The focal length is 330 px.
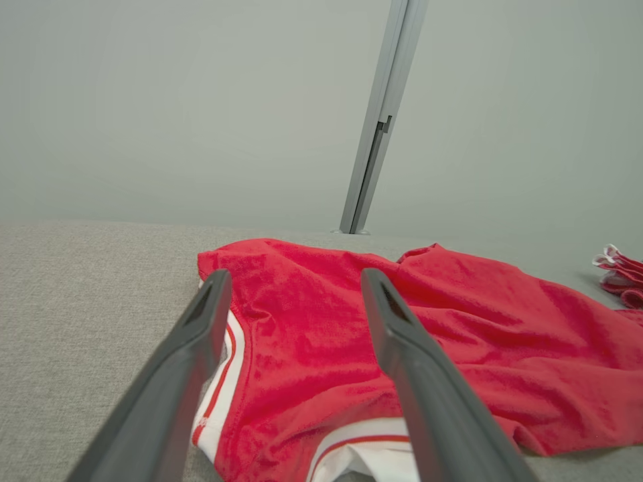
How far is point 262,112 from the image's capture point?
0.599 meters

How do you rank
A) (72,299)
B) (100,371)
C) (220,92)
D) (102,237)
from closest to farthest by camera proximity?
(100,371) < (72,299) < (102,237) < (220,92)

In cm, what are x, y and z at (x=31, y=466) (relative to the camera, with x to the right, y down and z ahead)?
(-14.1, 11.0, 14.8)

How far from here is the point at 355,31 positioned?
573mm

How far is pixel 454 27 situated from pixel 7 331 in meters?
0.774

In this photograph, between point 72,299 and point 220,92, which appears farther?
point 220,92

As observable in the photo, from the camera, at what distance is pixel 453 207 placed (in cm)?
81.6

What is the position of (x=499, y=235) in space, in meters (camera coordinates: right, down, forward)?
(0.463, -0.012, 0.882)

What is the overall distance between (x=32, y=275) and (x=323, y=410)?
0.903 feet

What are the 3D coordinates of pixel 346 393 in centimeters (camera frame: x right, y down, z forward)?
(1.3, 8.0, 17.6)

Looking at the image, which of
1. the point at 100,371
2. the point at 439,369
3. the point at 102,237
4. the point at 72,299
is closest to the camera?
the point at 439,369

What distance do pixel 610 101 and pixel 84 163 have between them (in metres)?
1.122

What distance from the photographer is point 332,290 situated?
25.4cm

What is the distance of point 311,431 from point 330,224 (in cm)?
60.1

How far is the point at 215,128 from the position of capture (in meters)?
0.591

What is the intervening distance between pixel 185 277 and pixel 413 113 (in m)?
0.576

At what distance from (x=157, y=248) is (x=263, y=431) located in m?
0.247

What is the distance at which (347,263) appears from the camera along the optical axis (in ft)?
0.990

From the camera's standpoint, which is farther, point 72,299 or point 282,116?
point 282,116

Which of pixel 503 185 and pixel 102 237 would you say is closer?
pixel 102 237

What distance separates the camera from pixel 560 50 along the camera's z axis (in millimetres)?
679

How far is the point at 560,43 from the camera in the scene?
672 mm

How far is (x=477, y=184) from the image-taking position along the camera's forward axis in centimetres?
79.7
